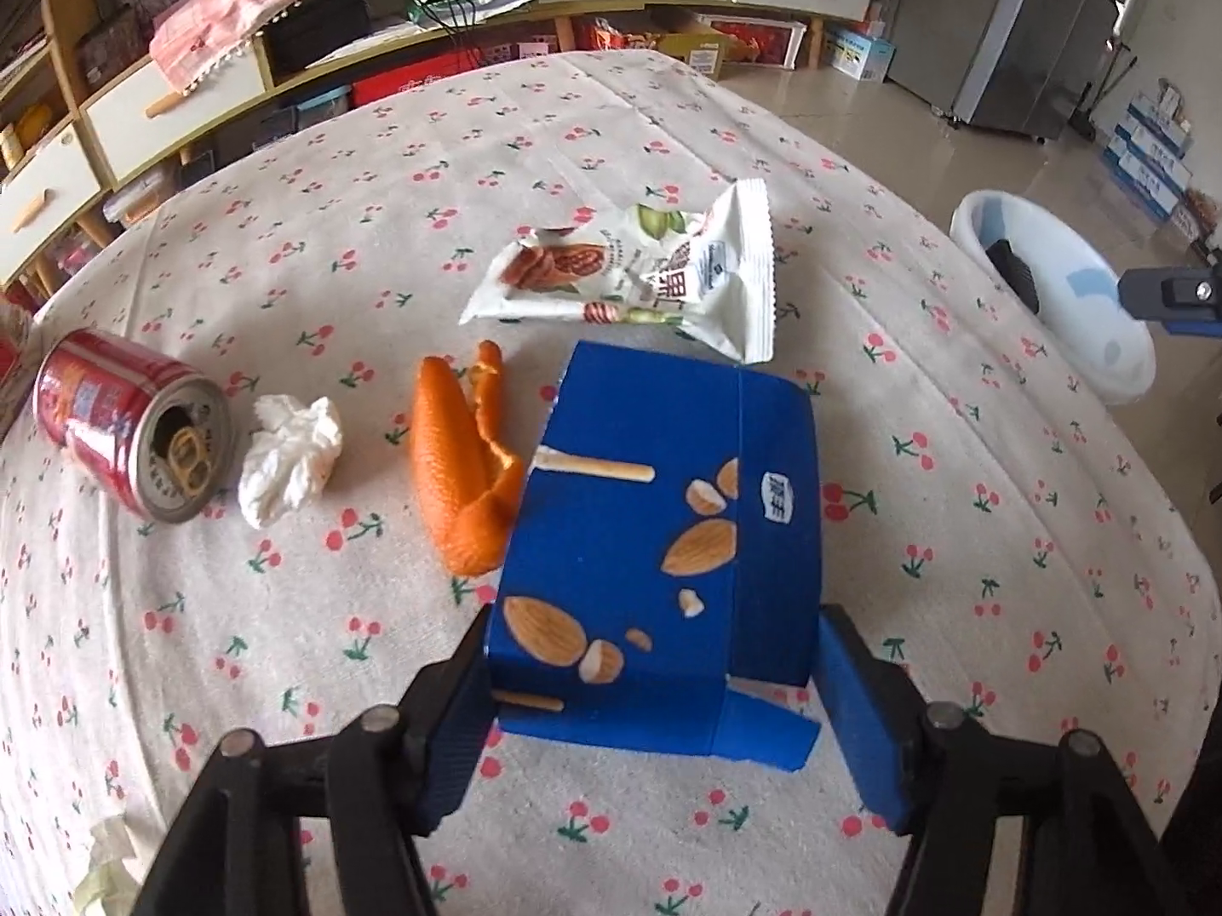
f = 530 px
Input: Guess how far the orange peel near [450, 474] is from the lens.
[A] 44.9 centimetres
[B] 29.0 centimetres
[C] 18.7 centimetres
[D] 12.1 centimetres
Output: [D] 12.1 centimetres
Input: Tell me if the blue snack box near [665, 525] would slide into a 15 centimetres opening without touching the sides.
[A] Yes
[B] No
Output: [A] Yes
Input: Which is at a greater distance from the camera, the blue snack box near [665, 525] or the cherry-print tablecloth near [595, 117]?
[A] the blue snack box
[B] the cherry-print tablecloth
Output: [B] the cherry-print tablecloth
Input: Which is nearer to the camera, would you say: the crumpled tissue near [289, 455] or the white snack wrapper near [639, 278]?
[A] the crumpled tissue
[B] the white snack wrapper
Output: [A] the crumpled tissue
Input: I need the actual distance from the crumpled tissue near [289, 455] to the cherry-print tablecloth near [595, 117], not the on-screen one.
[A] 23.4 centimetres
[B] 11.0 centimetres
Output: [A] 23.4 centimetres
